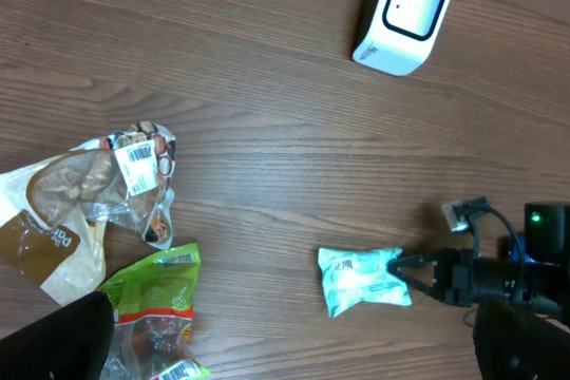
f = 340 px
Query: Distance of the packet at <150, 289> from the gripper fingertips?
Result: Approx. 32.3 centimeters.
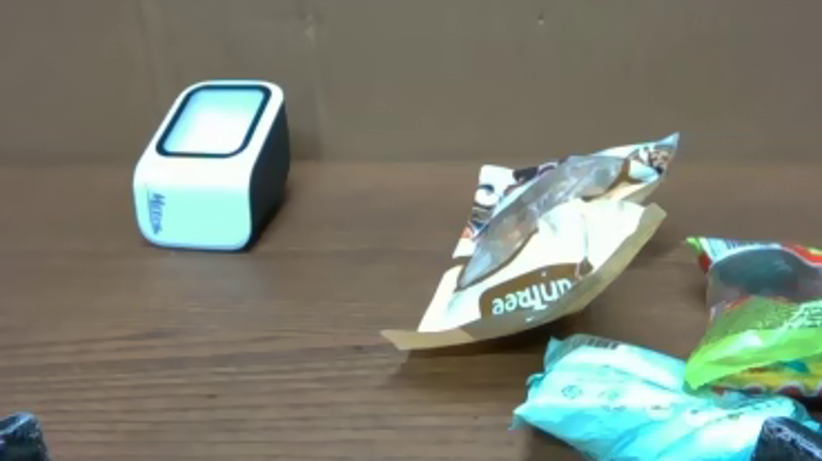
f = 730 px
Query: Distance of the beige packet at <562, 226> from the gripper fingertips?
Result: Approx. 32.2 centimeters.
